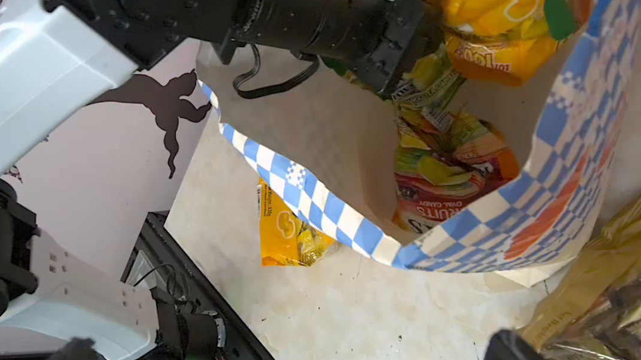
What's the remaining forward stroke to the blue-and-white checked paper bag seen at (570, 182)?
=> About 8.5 cm
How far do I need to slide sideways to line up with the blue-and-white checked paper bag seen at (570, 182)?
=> Right: 12.0 cm
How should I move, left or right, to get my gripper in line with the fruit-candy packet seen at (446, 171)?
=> Right
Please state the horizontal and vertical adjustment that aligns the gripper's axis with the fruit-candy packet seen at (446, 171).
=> Right: 14.2 cm; down: 11.1 cm
